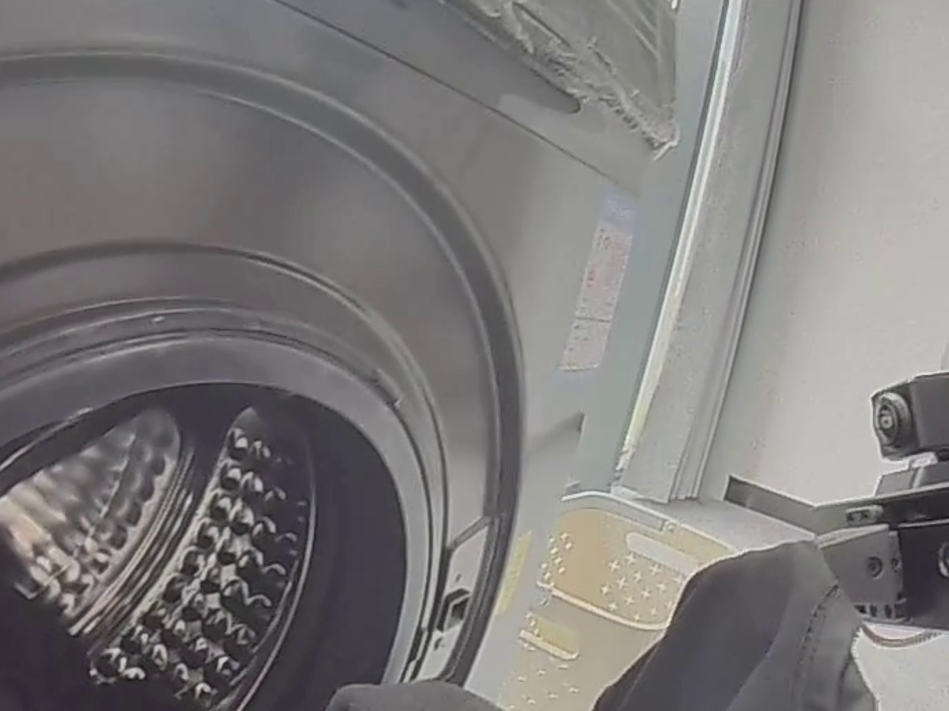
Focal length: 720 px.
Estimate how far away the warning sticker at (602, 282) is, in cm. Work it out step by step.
True size ≈ 10.8 cm
Opposite edges: (578, 374), (625, 194)
Size in pixels = √((625 − 578)² + (374 − 194)²) = 186 px
Distance = focal length × true size / size in pixels = 720 × 10.8 / 186 = 41.8 cm
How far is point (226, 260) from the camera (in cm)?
20.9
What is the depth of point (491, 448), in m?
0.363
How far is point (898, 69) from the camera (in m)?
1.916
